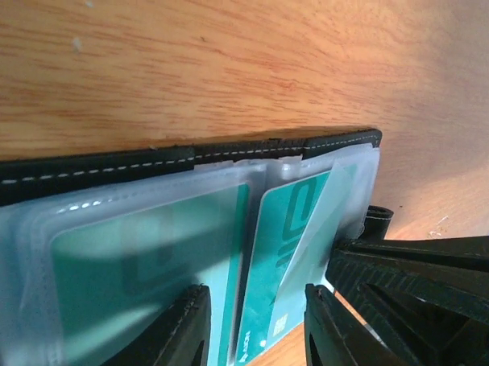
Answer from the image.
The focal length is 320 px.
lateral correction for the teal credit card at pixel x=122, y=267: left
